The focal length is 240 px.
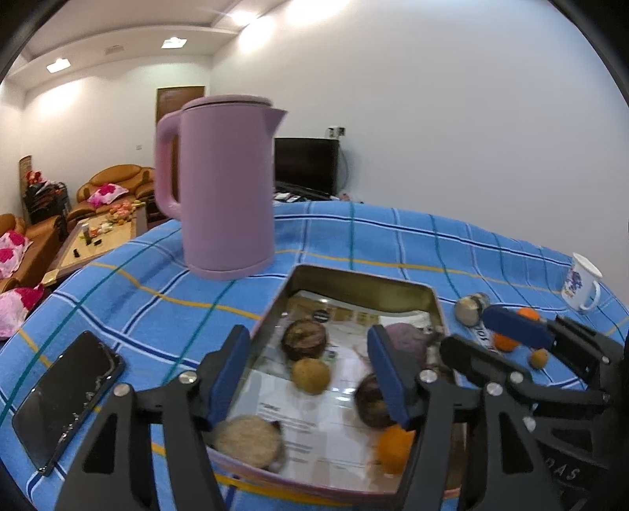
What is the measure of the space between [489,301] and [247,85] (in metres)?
3.32

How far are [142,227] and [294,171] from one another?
1328 millimetres

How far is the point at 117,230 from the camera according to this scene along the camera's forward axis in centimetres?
127.1

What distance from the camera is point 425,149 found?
125.0 cm

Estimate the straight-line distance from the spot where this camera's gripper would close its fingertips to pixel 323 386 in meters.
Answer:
0.06

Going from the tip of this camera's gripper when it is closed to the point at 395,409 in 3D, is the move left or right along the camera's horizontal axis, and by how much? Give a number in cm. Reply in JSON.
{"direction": "right", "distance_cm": 3.2}

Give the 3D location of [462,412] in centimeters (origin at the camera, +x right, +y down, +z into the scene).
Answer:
(5.4, 5.0, 6.0)

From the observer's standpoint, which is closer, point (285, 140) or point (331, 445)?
point (331, 445)

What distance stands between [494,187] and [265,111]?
1379 millimetres

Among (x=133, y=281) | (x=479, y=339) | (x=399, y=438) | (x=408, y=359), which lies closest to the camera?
(x=408, y=359)

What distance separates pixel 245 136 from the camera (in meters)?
0.23

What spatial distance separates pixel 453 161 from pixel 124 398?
159.5 centimetres

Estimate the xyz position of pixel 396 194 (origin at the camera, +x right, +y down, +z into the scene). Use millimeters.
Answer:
(609, -510, 1515)

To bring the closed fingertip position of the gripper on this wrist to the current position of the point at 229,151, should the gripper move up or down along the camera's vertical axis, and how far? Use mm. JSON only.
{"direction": "up", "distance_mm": 165}

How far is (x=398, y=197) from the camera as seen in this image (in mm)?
1513

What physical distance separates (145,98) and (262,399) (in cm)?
452.3

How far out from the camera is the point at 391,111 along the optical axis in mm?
1308

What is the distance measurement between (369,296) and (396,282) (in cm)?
3.4

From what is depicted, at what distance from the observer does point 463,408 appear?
2.35 inches

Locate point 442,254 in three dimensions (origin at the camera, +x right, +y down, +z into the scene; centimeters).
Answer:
(23.3, -2.5, 37.0)

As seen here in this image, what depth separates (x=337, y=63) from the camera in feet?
4.66

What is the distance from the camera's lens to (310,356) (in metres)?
0.19

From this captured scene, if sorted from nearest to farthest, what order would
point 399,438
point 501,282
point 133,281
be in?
point 399,438 → point 133,281 → point 501,282

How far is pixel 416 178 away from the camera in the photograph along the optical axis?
1.37 metres

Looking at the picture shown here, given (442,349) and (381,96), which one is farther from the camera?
(381,96)

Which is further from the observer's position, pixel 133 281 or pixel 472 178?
pixel 472 178

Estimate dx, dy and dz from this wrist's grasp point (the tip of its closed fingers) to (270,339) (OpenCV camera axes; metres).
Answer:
(-0.034, 0.030, 0.082)
